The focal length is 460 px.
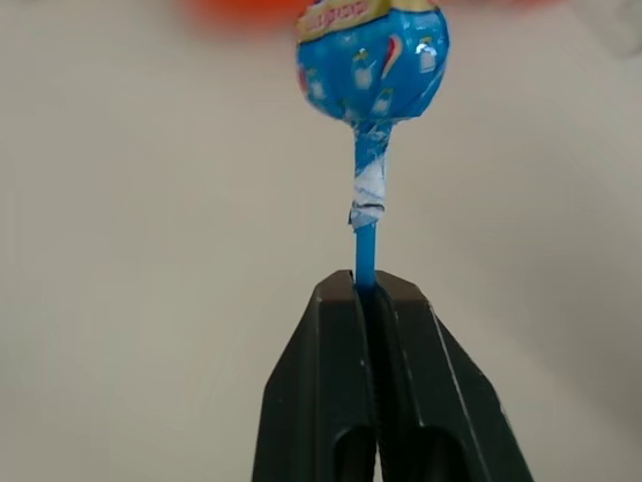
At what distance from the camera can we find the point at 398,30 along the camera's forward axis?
93mm

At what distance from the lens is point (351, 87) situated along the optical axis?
96 millimetres

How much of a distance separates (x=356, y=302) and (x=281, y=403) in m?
0.021

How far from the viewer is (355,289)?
0.284ft

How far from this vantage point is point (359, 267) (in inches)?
3.62

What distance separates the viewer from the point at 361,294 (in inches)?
3.50

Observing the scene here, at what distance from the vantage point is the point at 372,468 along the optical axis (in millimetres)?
61

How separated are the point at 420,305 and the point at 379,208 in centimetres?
2.8

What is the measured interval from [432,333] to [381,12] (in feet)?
0.217

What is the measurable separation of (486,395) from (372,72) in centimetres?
6.6

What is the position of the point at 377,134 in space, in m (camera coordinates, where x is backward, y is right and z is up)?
(-0.101, 0.012, 0.023)

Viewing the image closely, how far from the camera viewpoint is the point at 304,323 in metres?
0.073

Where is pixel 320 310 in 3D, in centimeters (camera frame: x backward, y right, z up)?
(-7.3, 0.0, -1.1)

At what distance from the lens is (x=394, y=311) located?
0.074 m

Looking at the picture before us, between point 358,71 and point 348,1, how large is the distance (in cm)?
1.7

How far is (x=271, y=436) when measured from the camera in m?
0.059

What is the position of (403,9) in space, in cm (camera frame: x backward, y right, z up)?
(-9.4, 1.7, 4.8)

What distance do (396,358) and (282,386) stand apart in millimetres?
17
